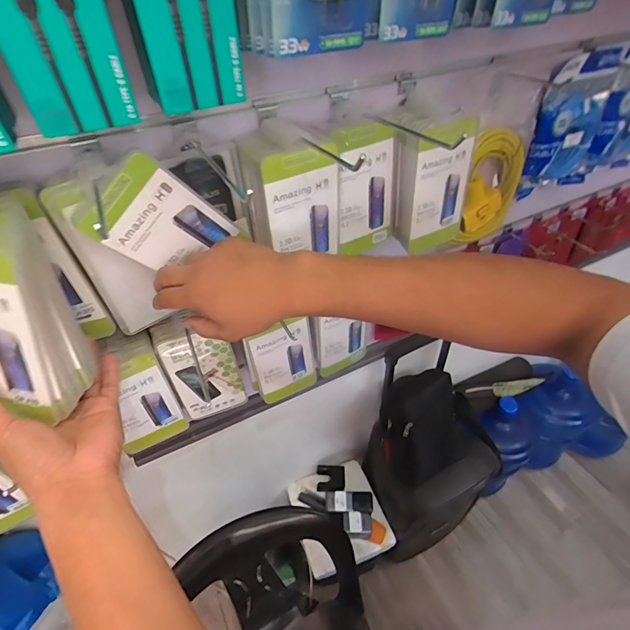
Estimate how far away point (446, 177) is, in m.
0.496
